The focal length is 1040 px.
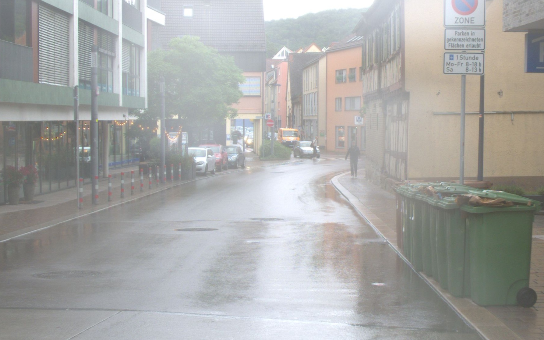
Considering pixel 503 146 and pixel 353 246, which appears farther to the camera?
pixel 503 146

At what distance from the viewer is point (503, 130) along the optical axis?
30.1m

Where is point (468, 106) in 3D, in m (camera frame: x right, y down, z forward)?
(5.65, -1.82, 30.06)

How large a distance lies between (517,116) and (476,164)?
1.81m

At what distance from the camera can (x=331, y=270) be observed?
50.3 ft

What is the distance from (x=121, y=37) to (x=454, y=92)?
16.1m

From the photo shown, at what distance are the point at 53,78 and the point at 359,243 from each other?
669 inches

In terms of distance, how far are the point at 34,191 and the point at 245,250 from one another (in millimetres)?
17859

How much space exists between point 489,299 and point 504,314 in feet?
0.68

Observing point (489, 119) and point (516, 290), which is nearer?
point (516, 290)

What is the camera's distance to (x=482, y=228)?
34.3 feet

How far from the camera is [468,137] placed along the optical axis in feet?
98.8

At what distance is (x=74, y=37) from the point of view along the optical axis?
32567 mm

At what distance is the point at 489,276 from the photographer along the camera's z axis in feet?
33.9

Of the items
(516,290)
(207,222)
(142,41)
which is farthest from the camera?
(142,41)

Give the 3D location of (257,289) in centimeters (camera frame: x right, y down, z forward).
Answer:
(-16, 134, 1185)

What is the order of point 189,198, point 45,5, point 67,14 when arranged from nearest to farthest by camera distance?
point 45,5 → point 67,14 → point 189,198

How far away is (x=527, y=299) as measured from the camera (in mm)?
10377

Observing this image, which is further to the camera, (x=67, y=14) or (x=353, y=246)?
(x=67, y=14)

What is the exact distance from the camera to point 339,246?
15.4m

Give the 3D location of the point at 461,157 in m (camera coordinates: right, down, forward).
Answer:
(5.47, -0.35, 30.14)

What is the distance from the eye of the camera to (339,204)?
604 inches

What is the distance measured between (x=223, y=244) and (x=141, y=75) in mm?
29620
